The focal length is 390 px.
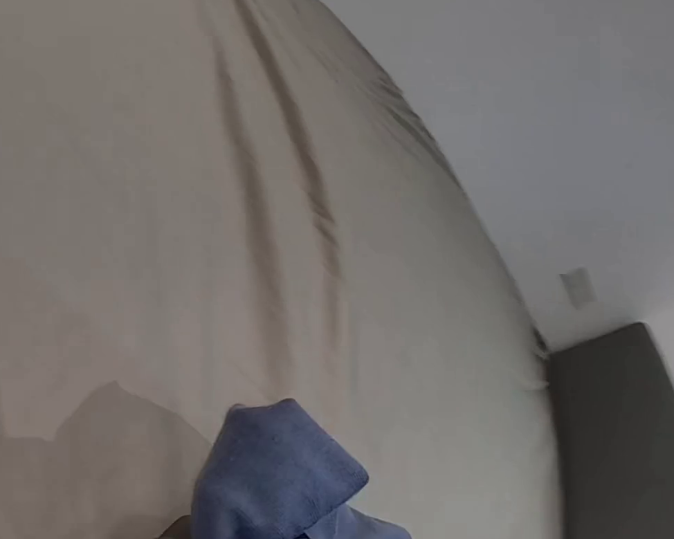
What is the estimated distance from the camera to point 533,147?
1268 millimetres

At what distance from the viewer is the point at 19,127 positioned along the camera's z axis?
183 millimetres

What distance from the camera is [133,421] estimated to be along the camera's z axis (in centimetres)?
16.8

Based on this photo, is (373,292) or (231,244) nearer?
(231,244)

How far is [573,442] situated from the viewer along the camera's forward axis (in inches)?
48.03

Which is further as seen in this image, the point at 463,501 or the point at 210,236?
the point at 463,501

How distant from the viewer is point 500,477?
56.0 cm

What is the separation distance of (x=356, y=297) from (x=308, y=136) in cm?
22.7

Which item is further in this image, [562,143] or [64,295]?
[562,143]

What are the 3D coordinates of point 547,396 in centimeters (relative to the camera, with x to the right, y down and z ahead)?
(74.9, 39.2, 122.1)

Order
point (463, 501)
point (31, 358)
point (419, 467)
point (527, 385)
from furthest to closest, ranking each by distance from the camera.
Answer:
1. point (527, 385)
2. point (463, 501)
3. point (419, 467)
4. point (31, 358)

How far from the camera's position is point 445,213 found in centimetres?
94.1

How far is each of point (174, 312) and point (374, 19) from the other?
132.6 centimetres

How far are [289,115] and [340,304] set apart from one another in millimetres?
264

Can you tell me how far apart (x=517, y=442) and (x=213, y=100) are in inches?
30.88

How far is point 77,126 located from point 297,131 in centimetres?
29.4

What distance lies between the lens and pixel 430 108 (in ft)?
4.274

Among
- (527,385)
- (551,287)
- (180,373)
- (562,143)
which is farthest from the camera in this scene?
(551,287)

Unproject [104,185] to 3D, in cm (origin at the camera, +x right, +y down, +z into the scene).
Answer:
(-14.3, -6.0, 21.8)

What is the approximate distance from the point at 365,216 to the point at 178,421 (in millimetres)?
378

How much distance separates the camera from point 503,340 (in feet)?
2.968

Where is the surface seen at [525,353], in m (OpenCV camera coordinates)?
(0.576, 0.224, 1.103)

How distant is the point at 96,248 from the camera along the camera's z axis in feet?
0.641
